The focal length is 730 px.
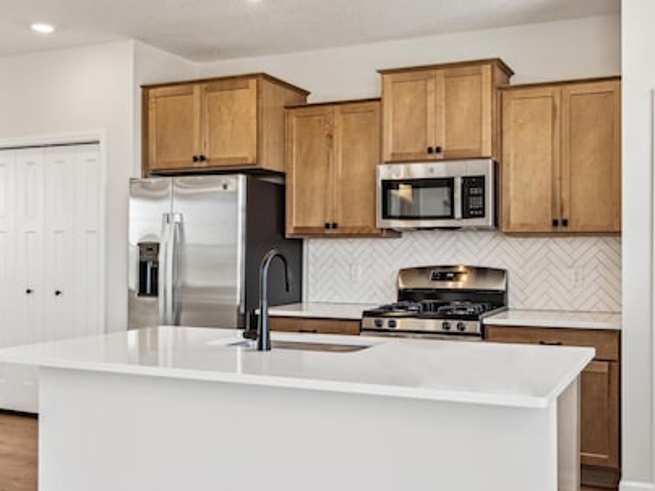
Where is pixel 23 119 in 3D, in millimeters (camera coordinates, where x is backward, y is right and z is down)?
(-5675, -2252, -942)

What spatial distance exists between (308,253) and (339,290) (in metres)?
0.38

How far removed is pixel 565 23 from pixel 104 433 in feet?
11.8

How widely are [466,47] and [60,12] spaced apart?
256 centimetres

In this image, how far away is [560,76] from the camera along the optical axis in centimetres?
454

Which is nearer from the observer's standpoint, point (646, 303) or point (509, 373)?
point (509, 373)

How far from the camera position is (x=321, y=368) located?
91.7 inches

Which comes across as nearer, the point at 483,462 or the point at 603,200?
the point at 483,462

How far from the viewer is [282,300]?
5.17 m

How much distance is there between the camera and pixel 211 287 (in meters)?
4.76

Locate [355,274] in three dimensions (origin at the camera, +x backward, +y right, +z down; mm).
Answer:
(-5234, 208, 211)

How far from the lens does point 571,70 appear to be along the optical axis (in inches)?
177

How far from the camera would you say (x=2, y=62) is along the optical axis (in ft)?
18.9

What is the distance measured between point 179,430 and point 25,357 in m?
0.60

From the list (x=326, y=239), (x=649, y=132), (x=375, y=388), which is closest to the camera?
(x=375, y=388)

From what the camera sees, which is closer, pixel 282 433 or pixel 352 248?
pixel 282 433

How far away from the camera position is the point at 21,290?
5.80 metres

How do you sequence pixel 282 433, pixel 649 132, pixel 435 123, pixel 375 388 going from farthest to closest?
pixel 435 123, pixel 649 132, pixel 282 433, pixel 375 388

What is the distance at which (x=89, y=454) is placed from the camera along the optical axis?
9.43 ft

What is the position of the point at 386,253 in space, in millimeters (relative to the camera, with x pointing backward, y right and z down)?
(-5116, 421, 58)

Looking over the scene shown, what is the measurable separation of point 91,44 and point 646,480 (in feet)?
14.9

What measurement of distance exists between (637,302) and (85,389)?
263 centimetres

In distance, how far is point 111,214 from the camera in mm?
5274
